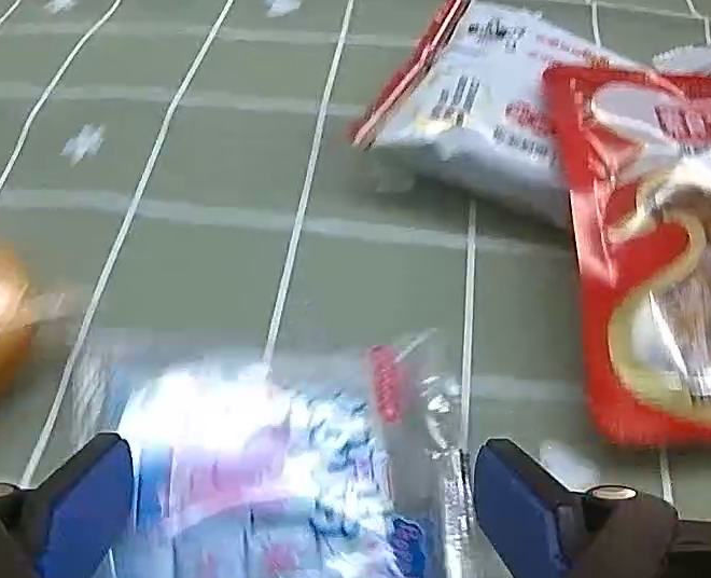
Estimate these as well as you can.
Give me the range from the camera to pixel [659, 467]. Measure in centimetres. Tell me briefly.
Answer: Looks like 18.0 cm.
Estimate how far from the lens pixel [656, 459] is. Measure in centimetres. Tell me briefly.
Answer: Close to 18.1 cm.
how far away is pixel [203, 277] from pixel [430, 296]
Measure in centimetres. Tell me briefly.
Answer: approx 6.2 cm
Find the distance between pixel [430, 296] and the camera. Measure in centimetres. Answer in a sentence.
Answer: The camera is 21.5 cm from pixel [430, 296].
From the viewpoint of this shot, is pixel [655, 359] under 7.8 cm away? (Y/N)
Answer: N
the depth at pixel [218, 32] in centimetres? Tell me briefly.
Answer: 29.8 cm, roughly.
